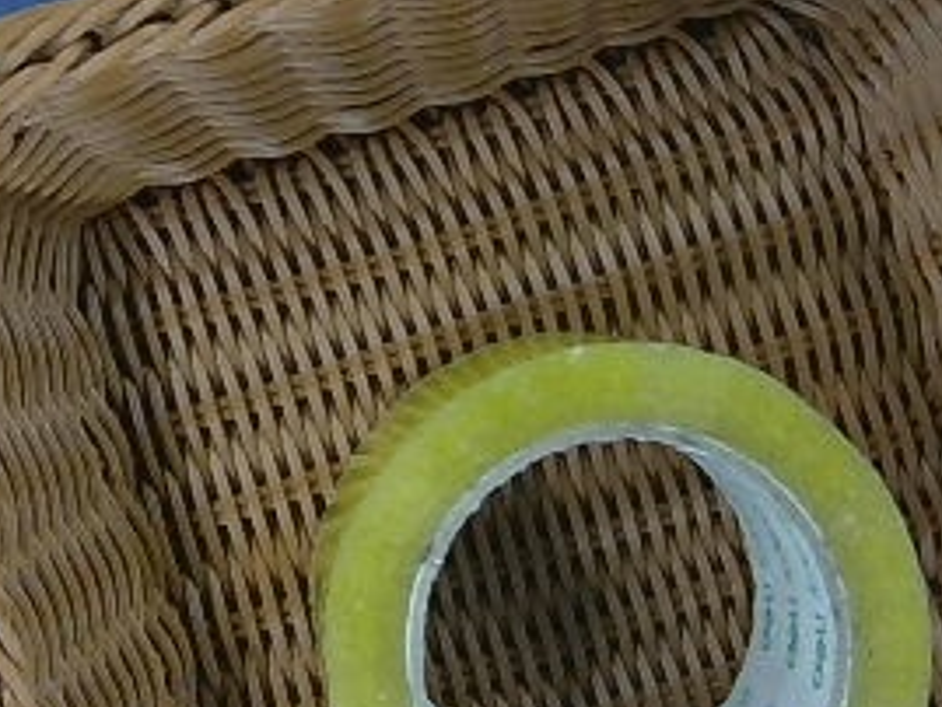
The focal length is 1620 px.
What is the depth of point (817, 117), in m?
0.353
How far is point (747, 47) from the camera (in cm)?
35.4
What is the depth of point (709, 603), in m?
0.352
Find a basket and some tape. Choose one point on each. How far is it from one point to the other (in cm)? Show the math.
Basket: at (215, 40), depth ~ 30.1 cm
Tape: at (372, 656), depth ~ 29.7 cm
Difference across the image ~ 11.7 cm
Depth difference = 30.1 - 29.7 = 0.4 cm
Total distance = sqrt(difference across the image**2 + depth difference**2) = sqrt(11.7**2 + 0.4**2) = 11.7 cm
